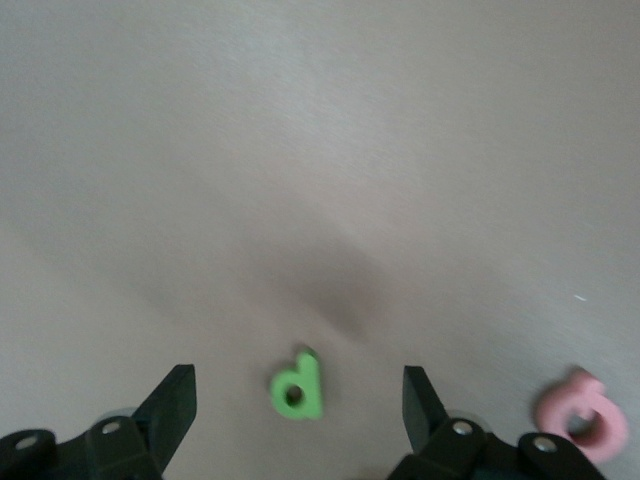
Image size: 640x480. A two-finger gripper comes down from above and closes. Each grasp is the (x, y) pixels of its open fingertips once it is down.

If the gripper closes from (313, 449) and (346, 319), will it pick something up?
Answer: No

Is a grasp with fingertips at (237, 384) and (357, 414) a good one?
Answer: Yes

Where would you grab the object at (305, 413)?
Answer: [[252, 380], [342, 382]]

